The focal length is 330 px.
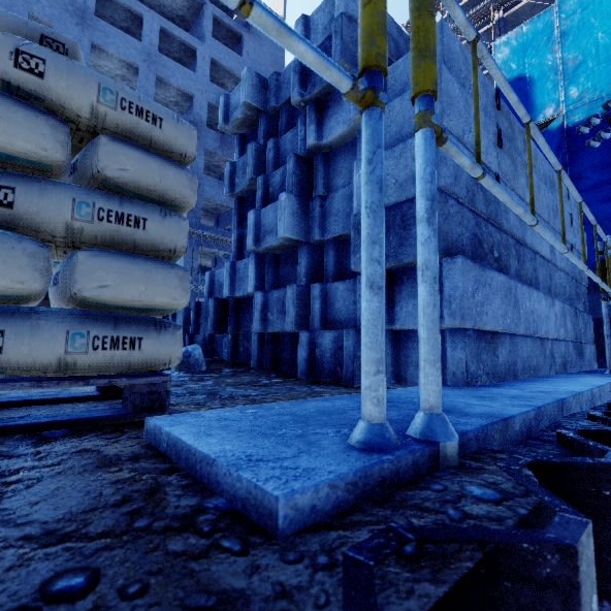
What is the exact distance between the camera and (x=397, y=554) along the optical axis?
405 millimetres

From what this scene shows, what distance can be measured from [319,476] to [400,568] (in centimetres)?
16

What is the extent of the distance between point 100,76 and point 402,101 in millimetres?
1772

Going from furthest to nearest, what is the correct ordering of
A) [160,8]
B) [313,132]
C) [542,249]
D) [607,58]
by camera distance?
[160,8], [607,58], [542,249], [313,132]

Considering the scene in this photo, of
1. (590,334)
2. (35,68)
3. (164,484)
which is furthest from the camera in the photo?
(590,334)

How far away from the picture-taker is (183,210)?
4.29ft

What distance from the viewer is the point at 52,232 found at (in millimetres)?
994

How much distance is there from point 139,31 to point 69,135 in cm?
3444

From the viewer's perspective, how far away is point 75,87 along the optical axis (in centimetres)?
103

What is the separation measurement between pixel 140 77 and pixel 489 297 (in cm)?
2970

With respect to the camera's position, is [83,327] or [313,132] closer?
[83,327]

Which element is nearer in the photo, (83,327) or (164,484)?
(164,484)

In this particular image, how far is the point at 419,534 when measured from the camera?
45cm

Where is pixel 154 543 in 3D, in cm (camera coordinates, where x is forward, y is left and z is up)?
(42, 19, -30)

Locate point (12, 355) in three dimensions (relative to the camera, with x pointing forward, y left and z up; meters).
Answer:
(0.89, 0.79, -0.14)

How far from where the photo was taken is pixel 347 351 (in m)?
2.24

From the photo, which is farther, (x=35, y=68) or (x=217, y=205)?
(x=217, y=205)

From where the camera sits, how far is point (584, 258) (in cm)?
233

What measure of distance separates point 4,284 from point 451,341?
1933 millimetres

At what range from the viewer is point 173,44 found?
2686 cm

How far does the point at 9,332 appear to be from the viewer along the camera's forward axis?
888mm

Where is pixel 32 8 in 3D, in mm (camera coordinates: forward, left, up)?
(19668, 16156, 17554)

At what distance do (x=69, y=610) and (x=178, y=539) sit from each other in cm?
13
